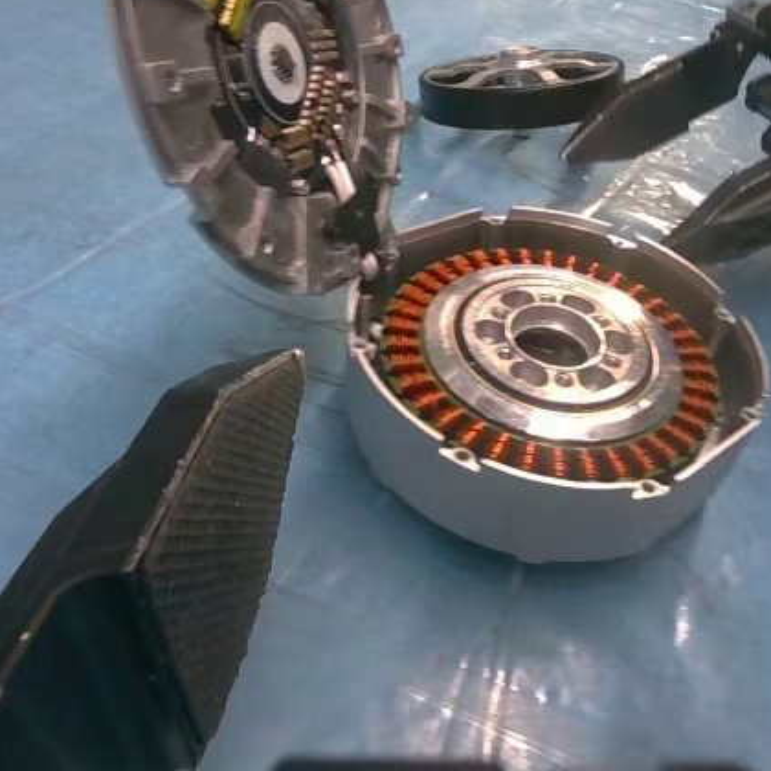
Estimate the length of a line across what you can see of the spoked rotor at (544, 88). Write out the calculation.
Real span ≈ 7.6 cm
Endpoints: (419, 88), (617, 88)
Span in pixels = 617 − 419 = 198 px
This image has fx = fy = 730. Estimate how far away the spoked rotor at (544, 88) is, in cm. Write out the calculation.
Distance from the camera = focal length × real span / span in pixels = 730 × 7.6 / 198 = 28.0 cm
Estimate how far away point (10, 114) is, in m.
0.256
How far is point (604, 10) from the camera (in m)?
0.463
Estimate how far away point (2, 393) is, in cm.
16.0
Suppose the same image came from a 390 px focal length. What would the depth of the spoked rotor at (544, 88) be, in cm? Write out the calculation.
Distance from the camera = focal length × real span / span in pixels = 390 × 7.6 / 198 = 15.0 cm
